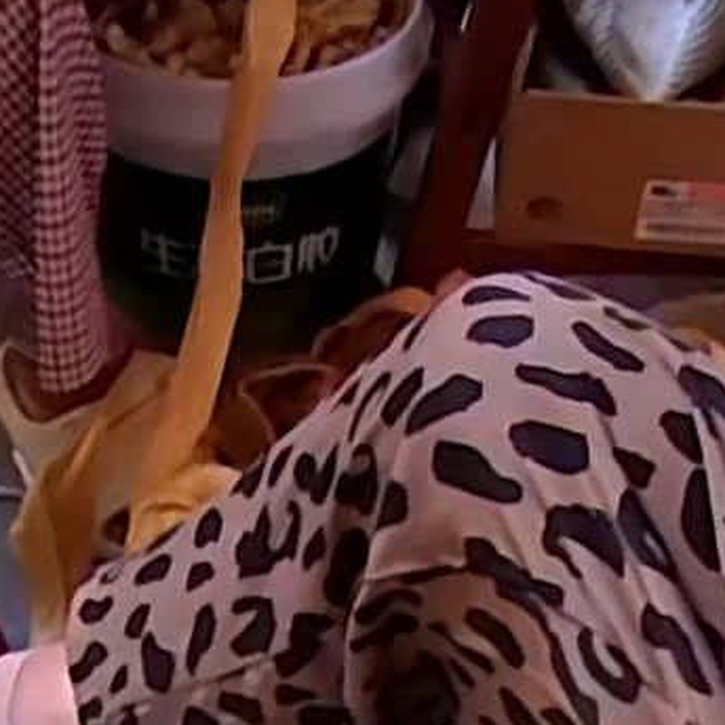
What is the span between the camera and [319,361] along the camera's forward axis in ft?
3.00

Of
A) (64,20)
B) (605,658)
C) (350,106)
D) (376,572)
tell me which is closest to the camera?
(605,658)

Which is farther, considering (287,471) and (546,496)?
(287,471)

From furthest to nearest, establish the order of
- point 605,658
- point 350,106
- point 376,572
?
point 350,106
point 376,572
point 605,658

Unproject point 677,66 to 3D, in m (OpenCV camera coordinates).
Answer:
(0.247, -0.233, 1.025)

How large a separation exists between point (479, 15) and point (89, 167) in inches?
13.13

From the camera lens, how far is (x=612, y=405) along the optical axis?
39.0 cm

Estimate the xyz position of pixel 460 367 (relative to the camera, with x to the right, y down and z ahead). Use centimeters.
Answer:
(3.1, 0.2, 40.8)

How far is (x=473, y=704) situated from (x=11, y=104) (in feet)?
1.25

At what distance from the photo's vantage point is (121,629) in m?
0.56

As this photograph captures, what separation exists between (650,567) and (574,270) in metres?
0.58

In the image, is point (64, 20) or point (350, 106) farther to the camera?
point (350, 106)

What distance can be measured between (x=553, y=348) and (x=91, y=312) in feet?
1.24

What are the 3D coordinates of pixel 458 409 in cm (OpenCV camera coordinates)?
(2.9, 1.5, 40.3)

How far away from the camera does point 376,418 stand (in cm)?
43.4

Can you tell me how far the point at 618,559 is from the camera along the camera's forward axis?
1.223 feet

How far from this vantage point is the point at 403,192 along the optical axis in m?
1.18

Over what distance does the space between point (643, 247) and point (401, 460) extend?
543 millimetres

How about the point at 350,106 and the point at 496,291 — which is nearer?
the point at 496,291

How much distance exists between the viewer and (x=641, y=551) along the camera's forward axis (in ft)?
1.20

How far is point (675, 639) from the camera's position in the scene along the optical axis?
0.36 m

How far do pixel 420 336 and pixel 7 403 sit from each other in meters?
0.56

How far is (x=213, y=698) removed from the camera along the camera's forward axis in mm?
519
